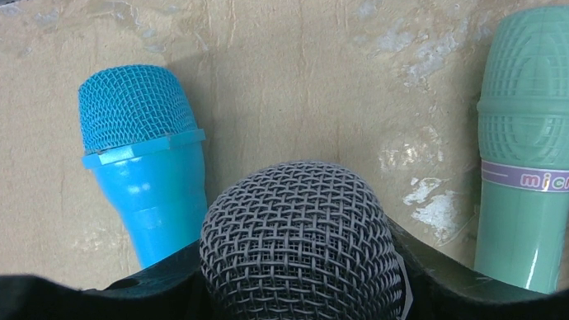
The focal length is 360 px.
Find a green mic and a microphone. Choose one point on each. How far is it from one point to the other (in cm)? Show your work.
Green mic: pixel (539, 105), depth ≈ 13.4 cm
Microphone: pixel (143, 136), depth ≈ 13.5 cm
Offset across the image ≈ 15.0 cm
Depth offset = 13.5 - 13.4 = 0.1 cm
Straight-line distance = √(offset across the image² + depth offset²) = √(15.0² + 0.1²) = 15.0 cm
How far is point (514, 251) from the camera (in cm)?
14.9
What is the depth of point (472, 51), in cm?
17.0
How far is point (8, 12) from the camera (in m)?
0.174
